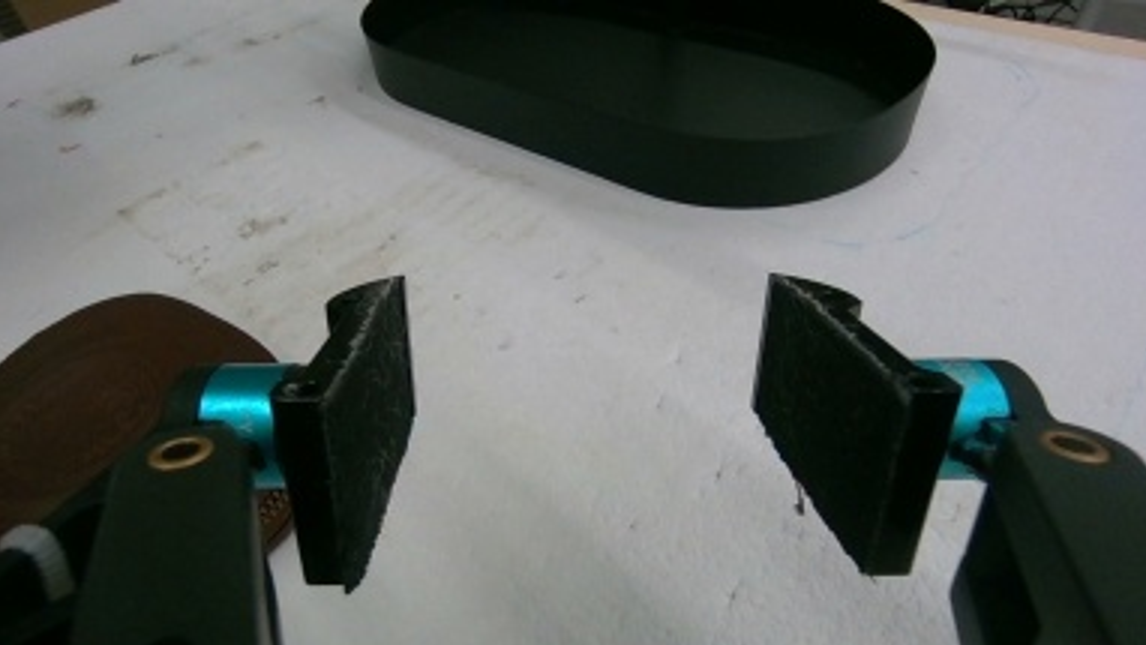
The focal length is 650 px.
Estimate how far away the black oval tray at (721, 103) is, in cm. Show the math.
Actual span ≈ 22.9 cm
Opposite edges: (406, 103), (916, 103)
Apparent span = 916 - 406 = 510 px
Distance from the camera = focal length * actual span / apparent span = 650 * 22.9 / 510 = 29.2 cm
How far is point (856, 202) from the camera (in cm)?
24.6
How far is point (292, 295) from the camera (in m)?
0.24
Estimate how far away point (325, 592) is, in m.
0.16
